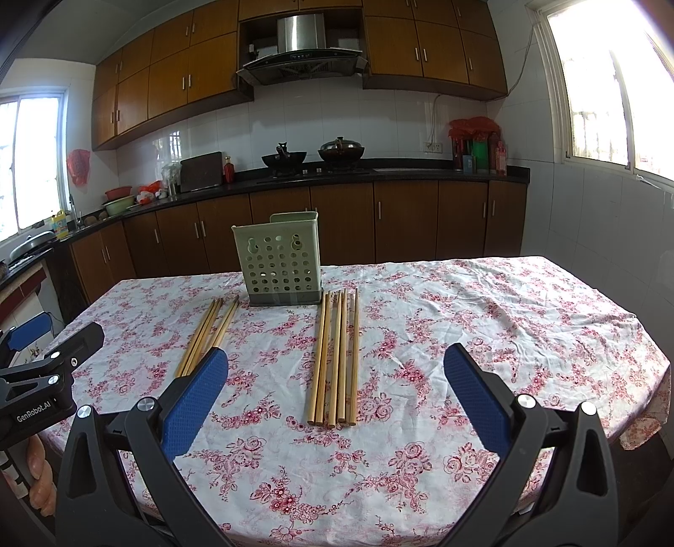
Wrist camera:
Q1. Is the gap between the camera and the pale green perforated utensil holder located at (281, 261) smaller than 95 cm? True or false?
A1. true

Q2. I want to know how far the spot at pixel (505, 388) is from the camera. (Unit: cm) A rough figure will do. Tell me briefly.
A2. Looks like 7 cm.

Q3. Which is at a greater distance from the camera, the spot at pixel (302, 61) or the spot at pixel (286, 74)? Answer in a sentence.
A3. The farther one is the spot at pixel (286, 74).

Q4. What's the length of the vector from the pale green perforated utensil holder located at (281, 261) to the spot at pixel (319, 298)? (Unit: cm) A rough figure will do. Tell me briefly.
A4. Around 9 cm, point to point.

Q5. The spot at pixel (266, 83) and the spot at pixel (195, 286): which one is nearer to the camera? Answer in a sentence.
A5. The spot at pixel (195, 286) is the nearer one.

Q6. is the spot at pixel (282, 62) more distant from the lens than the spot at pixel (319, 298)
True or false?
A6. true

